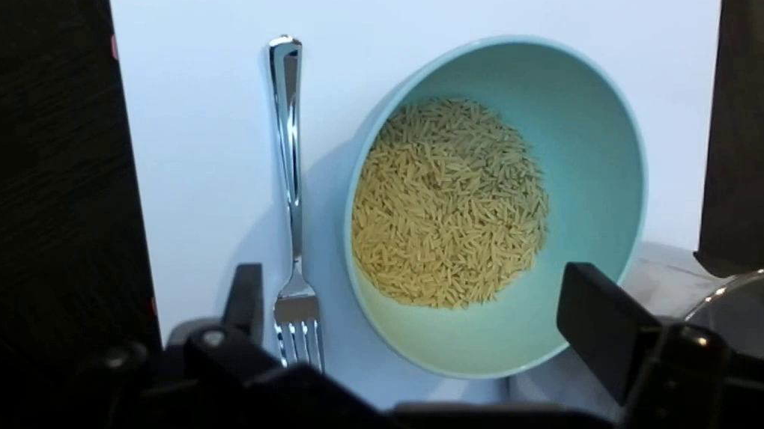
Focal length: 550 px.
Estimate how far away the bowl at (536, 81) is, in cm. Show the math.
Actual size ≈ 15.8 cm
Edges: (450, 376), (540, 38)
Size in pixels = √((540 − 450)² + (376 − 38)²) = 350 px
Depth = focal length × actual size ÷ size in pixels = 550 × 15.8 ÷ 350 = 24.8 cm
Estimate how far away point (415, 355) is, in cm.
25.1
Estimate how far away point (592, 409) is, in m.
0.268
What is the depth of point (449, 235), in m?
0.314
